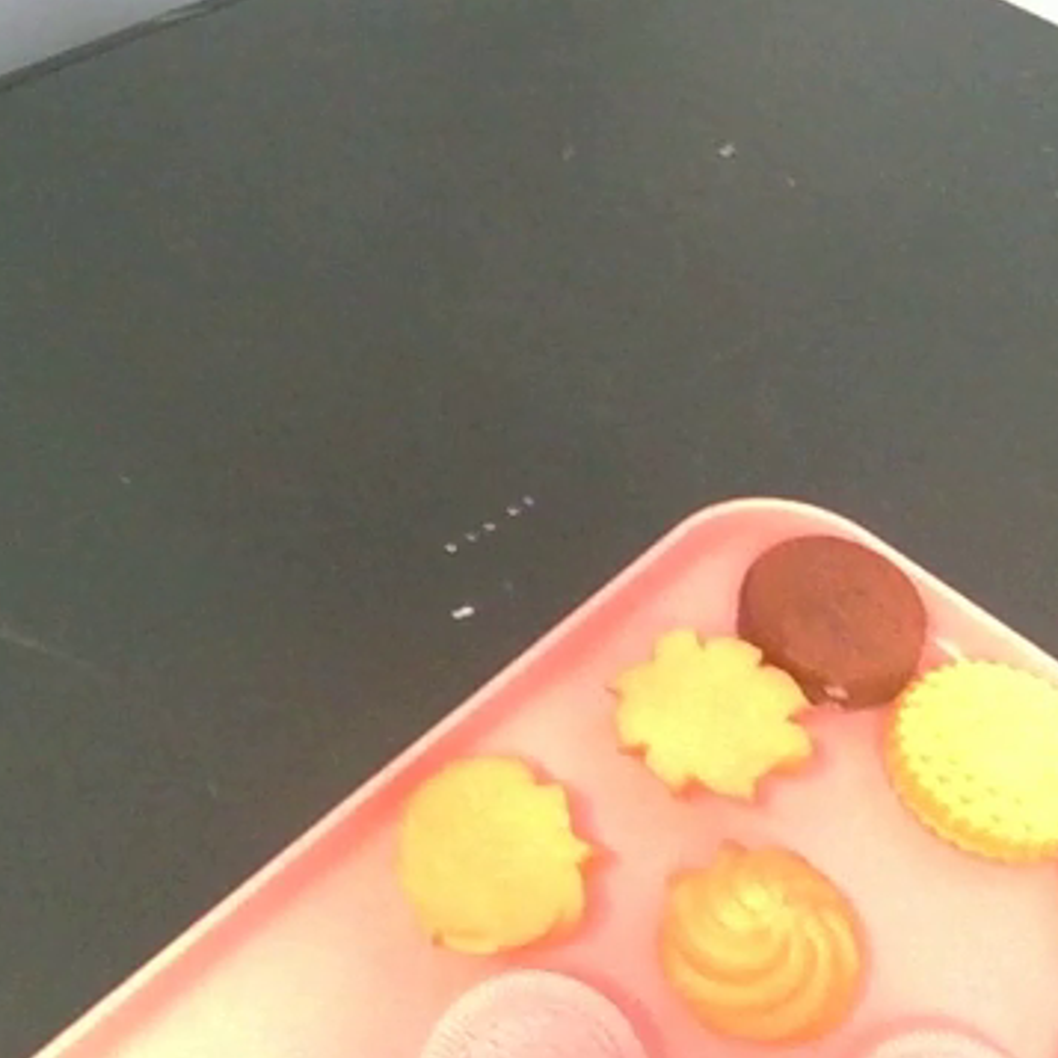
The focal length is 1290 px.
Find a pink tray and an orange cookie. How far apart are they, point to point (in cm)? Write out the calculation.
Pink tray: pixel (253, 1038), depth ~ 24.7 cm
Orange cookie: pixel (706, 703), depth ~ 28.6 cm
Offset in the image plane ~ 11.3 cm
Depth offset = 28.6 - 24.7 = 3.9 cm
Total distance = sqrt(offset in the image plane**2 + depth offset**2) = sqrt(11.3**2 + 3.9**2) = 12.0 cm
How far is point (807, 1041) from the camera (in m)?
0.250
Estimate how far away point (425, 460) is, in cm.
35.0
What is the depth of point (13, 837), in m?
0.274
